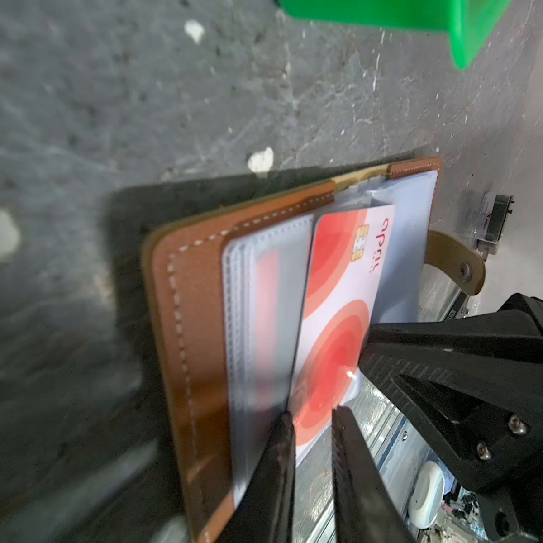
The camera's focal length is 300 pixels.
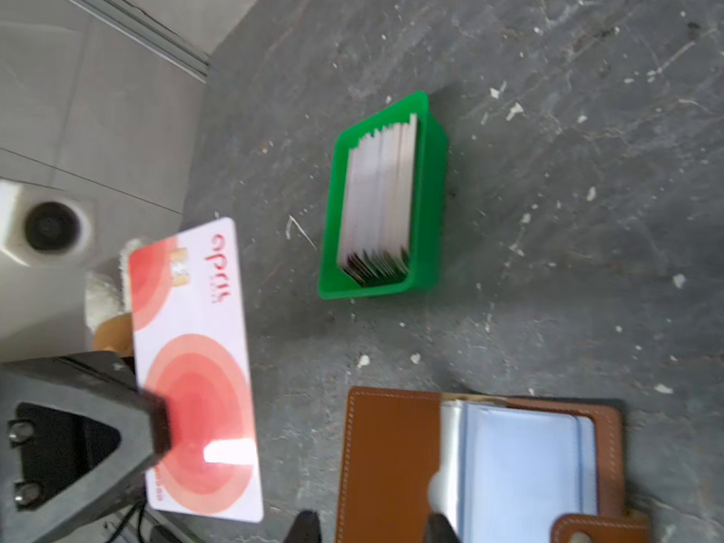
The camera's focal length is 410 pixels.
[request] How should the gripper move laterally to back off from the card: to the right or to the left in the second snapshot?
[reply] right
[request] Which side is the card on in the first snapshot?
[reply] right
